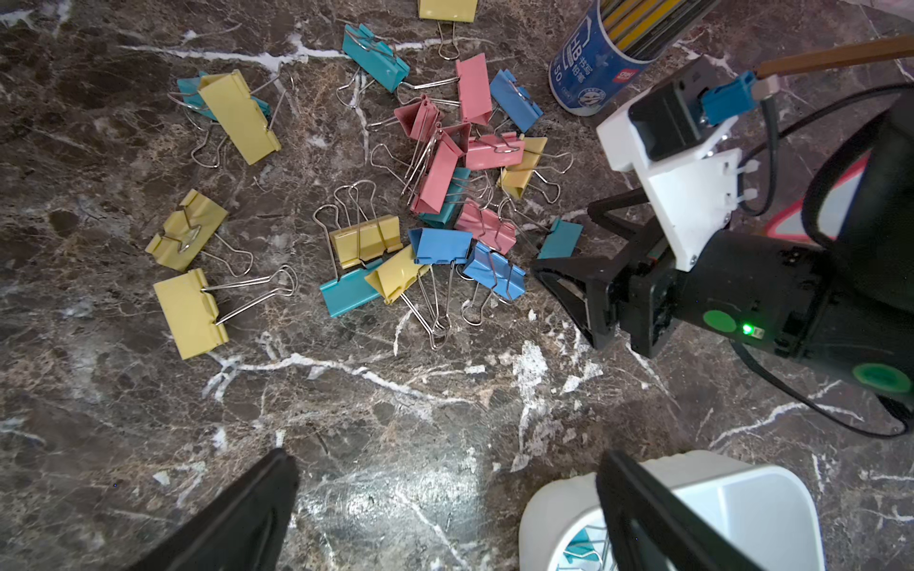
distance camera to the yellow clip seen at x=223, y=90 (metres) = 0.20
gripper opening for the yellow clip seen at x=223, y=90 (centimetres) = 3
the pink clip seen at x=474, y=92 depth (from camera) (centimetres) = 28
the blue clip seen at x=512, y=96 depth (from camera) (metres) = 0.28
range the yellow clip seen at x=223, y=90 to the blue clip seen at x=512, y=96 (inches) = 9
